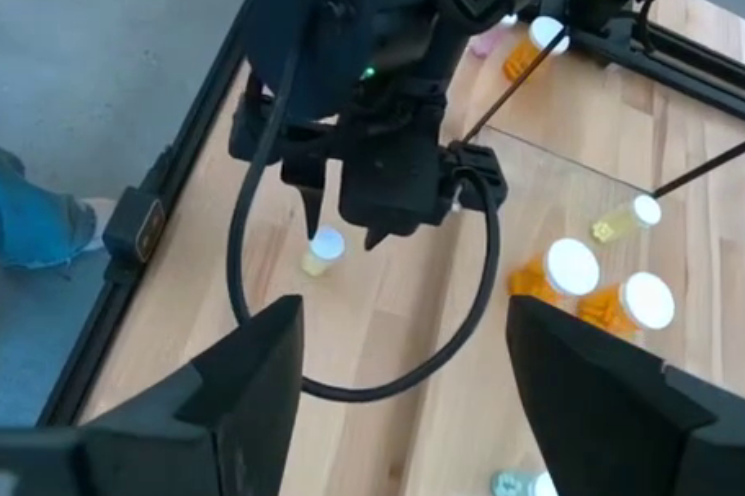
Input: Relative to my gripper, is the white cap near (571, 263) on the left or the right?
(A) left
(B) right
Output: (B) right
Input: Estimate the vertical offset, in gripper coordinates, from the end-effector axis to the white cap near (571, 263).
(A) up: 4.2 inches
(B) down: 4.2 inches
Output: (B) down: 4.2 inches
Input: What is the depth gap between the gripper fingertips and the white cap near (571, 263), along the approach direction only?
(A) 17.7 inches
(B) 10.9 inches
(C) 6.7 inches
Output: (B) 10.9 inches
